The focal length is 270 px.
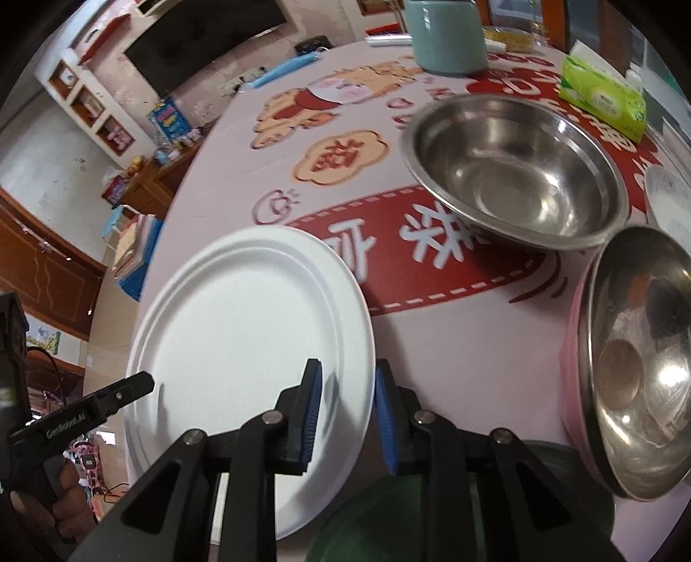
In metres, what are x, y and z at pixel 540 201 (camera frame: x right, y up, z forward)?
(0.143, 0.072, 0.147)

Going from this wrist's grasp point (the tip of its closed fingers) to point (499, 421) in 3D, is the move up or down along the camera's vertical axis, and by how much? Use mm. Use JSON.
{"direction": "down", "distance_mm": 28}

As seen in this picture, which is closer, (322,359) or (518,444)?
(518,444)

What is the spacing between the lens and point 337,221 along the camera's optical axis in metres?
0.193

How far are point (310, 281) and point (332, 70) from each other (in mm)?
461

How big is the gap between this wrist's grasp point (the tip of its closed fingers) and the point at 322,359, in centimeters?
2.2

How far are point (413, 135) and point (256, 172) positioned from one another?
0.193 metres

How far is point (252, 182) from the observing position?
0.256 meters

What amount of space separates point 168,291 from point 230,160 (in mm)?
207

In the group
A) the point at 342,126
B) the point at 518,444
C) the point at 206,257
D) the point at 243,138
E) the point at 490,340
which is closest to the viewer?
the point at 518,444

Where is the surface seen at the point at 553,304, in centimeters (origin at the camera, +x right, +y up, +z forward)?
(12.3, -0.4, 12.2)

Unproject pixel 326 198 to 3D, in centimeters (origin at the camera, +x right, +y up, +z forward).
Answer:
(-1.7, 8.3, 20.8)

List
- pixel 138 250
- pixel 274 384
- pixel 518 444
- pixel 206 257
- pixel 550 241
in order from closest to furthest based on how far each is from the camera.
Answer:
pixel 518 444 → pixel 550 241 → pixel 274 384 → pixel 206 257 → pixel 138 250

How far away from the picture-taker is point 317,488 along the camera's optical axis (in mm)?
104

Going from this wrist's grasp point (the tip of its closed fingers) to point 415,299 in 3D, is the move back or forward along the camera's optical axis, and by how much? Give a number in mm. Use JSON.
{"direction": "forward", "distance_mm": 23}

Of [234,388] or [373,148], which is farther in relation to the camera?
[373,148]

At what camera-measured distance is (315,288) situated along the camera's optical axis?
159 millimetres

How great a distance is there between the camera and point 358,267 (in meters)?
0.172

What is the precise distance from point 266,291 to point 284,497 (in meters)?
0.136

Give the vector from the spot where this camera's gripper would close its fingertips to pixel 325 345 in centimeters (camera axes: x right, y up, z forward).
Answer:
(-1.3, 1.0, 1.8)

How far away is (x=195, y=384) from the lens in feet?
0.570

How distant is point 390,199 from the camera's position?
0.614ft

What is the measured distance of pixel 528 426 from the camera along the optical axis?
0.103m

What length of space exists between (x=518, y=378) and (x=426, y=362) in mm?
53

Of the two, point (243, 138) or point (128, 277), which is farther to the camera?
point (128, 277)

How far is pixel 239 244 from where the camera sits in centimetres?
19.4

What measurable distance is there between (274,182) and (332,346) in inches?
7.35
